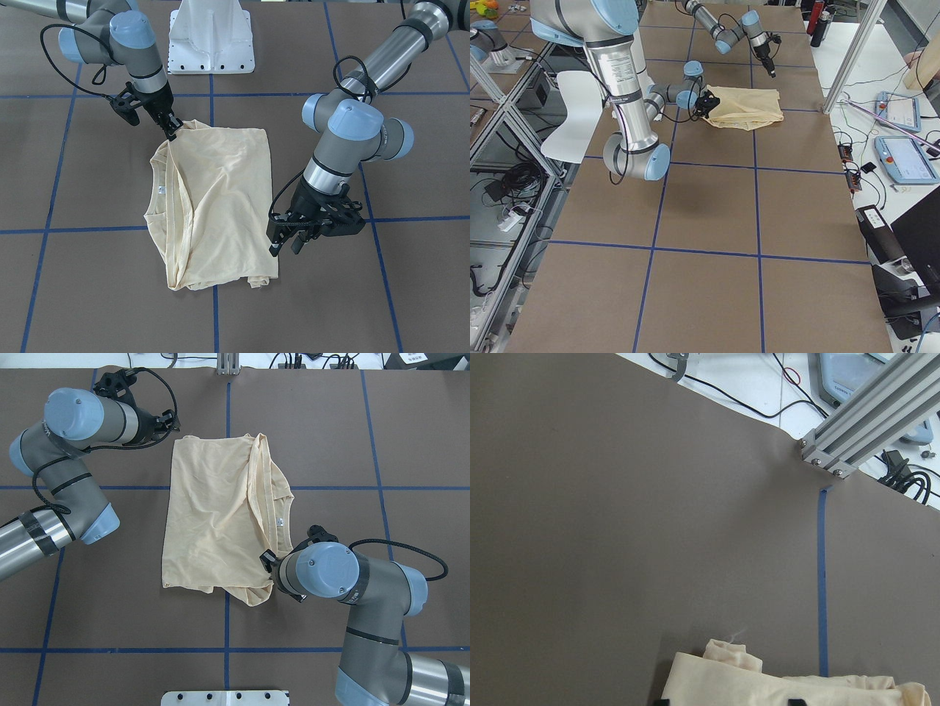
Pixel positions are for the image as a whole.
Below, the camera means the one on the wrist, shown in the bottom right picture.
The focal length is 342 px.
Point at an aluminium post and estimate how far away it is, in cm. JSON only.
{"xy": [866, 419], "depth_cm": 33.8}
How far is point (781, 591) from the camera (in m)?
0.316
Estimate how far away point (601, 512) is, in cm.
27.2
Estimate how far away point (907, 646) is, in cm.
35.7
